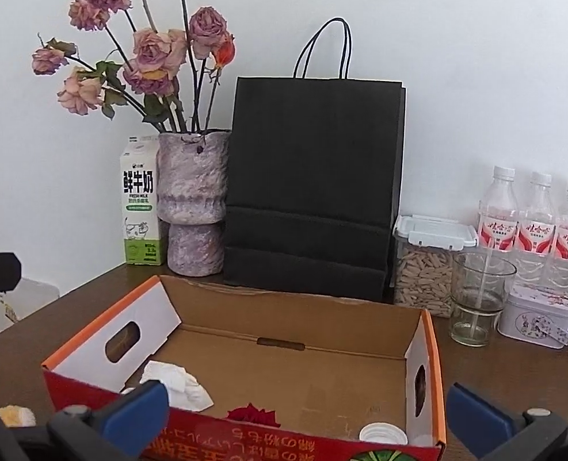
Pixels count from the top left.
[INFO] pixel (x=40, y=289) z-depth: 104.3cm.
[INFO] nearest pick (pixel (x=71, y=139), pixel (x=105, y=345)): Pixel (x=105, y=345).
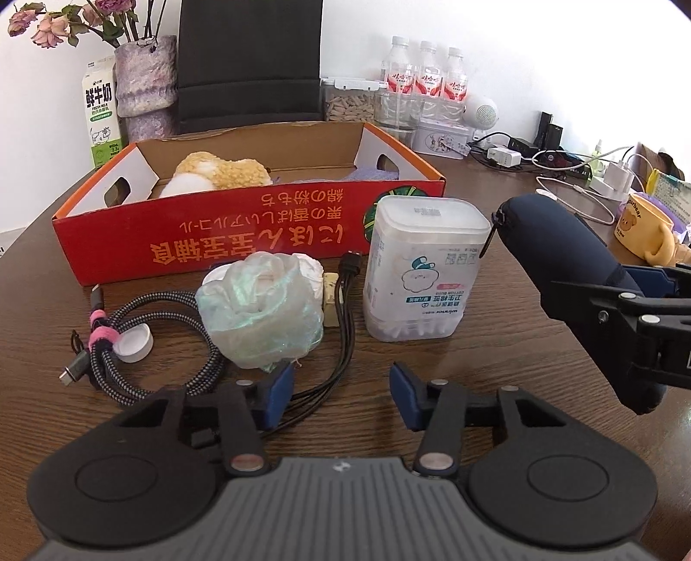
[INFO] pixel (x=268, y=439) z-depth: 14.9cm.
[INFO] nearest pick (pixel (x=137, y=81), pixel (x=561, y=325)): Pixel (x=561, y=325).
